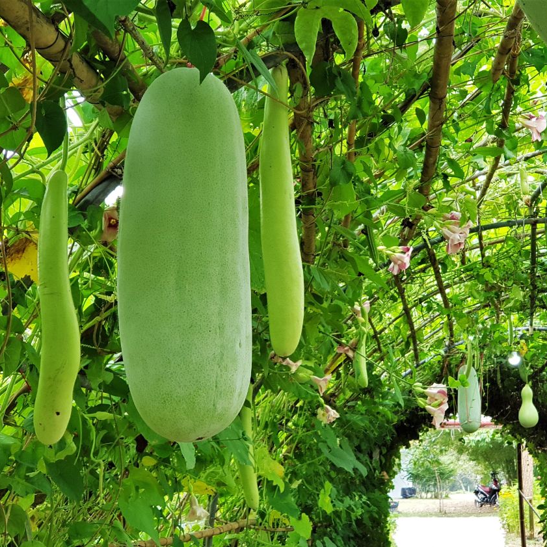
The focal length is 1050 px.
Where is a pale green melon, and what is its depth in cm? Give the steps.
Position in the image: (186, 258)
Opposite edges: (183, 67), (186, 440)
Size in pixels = sqrt((186 - 183)^2 + (440 - 67)^2) = 373 px
Real size: about 54.0 cm
Distance = focal length * real size / size in pixels = 1050 * 54.0 / 373 = 152.0 cm
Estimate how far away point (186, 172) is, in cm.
156.6
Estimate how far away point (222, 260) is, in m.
1.54
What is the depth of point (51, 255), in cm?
158.6
